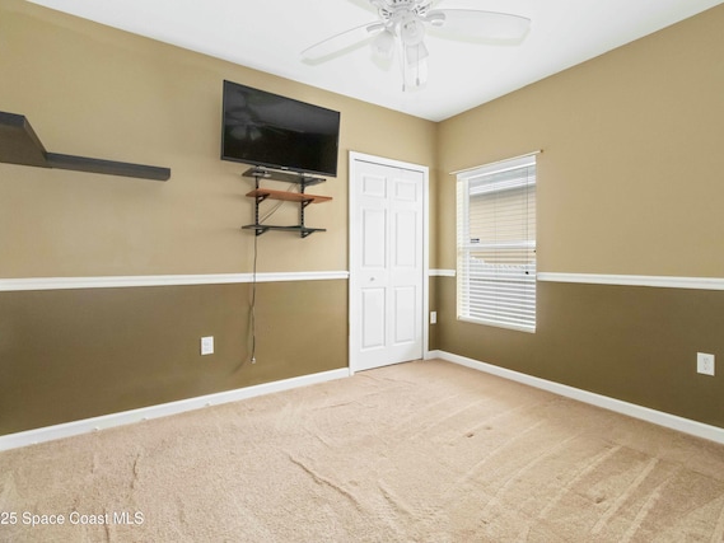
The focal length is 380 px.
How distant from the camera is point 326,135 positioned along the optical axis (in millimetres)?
3075

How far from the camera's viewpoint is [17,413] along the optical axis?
7.46 feet

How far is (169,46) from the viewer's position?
268 centimetres

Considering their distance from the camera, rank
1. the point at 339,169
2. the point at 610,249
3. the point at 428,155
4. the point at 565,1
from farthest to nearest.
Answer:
the point at 428,155 → the point at 339,169 → the point at 610,249 → the point at 565,1

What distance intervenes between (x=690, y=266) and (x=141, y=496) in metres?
3.23

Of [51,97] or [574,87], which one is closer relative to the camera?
[51,97]

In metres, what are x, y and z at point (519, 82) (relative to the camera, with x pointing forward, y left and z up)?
(3.13, -1.32, 1.58)

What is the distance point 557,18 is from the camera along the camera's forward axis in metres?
2.29

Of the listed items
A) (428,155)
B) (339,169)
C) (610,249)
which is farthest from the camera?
(428,155)

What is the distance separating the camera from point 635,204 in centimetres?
250

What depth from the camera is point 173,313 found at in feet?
8.88

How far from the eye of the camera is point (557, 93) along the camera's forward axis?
2.96 meters

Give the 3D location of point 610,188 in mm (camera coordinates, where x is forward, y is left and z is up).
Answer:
(2637, -1761, 587)

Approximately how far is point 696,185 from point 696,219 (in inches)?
8.2

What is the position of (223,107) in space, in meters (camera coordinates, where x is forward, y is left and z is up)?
(2.62, 0.93, 1.11)

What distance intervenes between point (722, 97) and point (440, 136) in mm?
2321

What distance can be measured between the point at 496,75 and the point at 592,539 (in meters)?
3.06

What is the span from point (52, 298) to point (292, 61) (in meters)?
2.24

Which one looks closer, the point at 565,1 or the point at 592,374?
the point at 565,1

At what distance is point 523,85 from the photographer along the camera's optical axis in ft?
10.5

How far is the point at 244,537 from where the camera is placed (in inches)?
59.3

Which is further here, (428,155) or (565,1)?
(428,155)

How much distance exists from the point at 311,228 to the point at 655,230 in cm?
246
